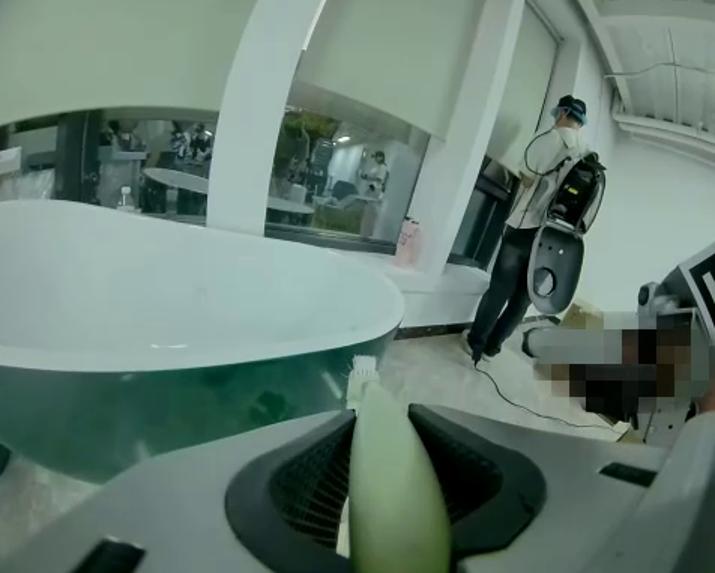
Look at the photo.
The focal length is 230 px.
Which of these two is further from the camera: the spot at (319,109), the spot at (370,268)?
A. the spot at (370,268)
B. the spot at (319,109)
B
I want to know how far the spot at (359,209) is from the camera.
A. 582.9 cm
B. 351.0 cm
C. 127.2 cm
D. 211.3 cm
C
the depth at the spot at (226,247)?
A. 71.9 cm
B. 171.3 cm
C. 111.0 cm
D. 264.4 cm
A
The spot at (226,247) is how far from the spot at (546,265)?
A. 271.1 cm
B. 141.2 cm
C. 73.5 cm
B
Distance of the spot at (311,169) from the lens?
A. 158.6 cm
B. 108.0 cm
B
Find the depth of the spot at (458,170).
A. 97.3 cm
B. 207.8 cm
A
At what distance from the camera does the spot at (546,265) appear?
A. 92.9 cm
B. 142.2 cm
A
